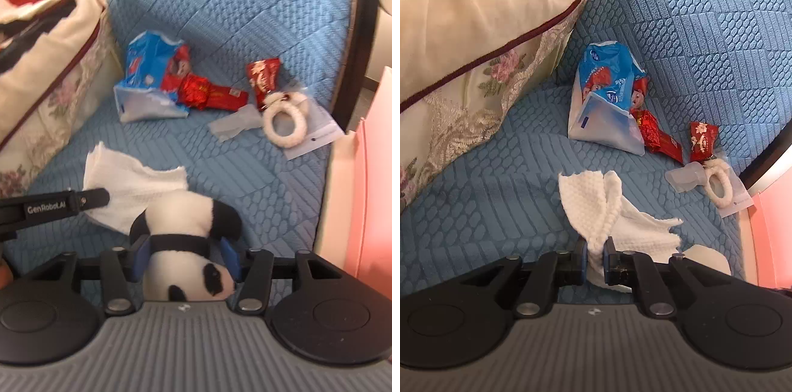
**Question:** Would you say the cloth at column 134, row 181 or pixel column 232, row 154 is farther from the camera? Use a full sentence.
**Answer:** Measured from the camera, the farther of the cloth at column 134, row 181 and pixel column 232, row 154 is pixel column 232, row 154.

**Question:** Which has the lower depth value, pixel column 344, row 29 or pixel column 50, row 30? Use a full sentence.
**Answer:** Comparing how far pixel column 344, row 29 and pixel column 50, row 30 are from the camera, the nearer is pixel column 344, row 29.

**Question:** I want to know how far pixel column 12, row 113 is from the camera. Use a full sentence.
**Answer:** Pixel column 12, row 113 sits 20.3 cm from the camera.

